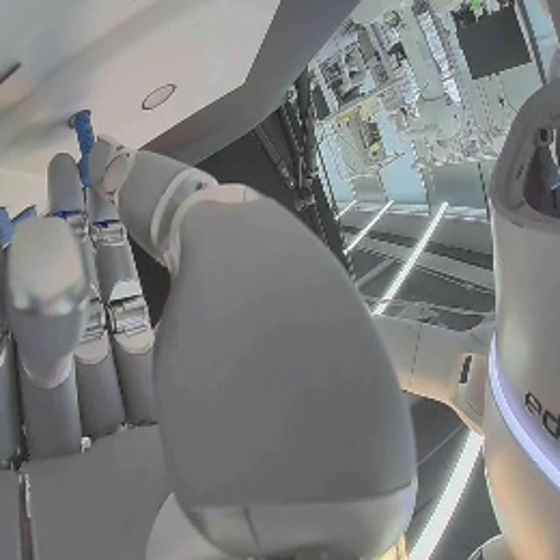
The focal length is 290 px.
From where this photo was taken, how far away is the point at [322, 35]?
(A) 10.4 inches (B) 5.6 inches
(A)

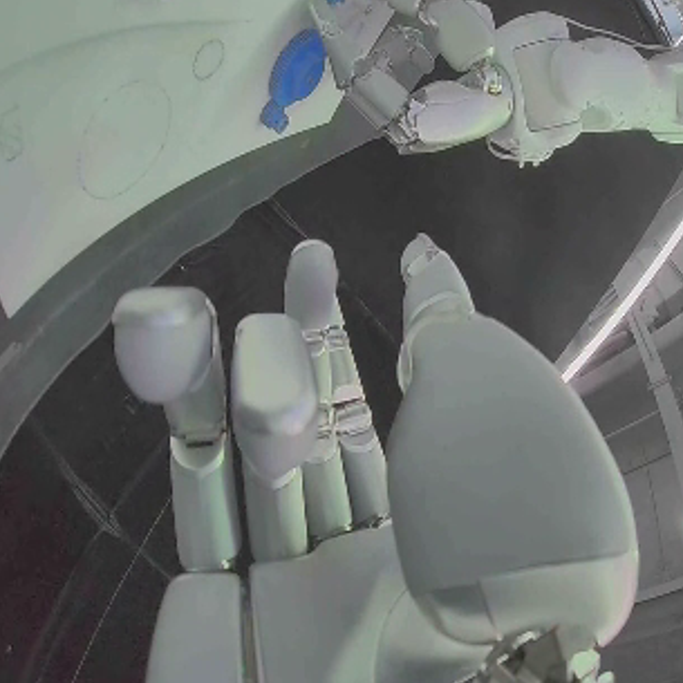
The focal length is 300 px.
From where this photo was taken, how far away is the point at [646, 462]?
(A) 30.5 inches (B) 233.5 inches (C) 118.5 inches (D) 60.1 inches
(D)

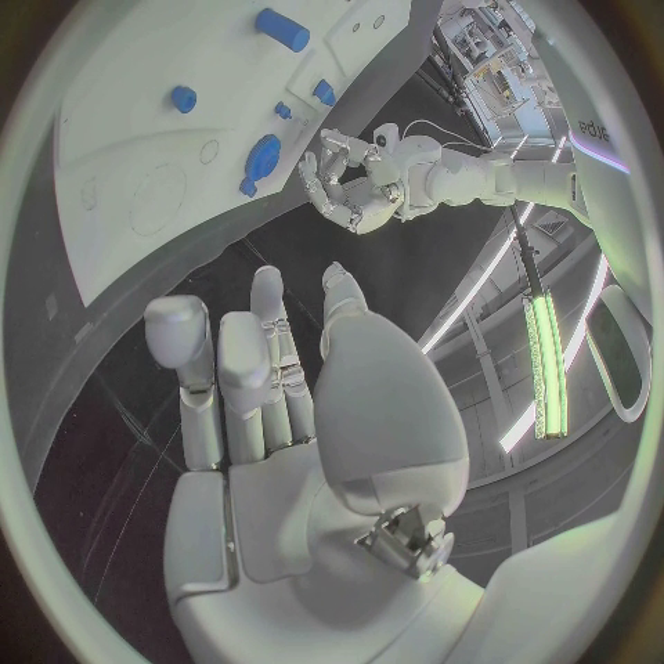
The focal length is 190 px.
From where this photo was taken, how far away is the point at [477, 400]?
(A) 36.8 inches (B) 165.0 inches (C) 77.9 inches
(C)

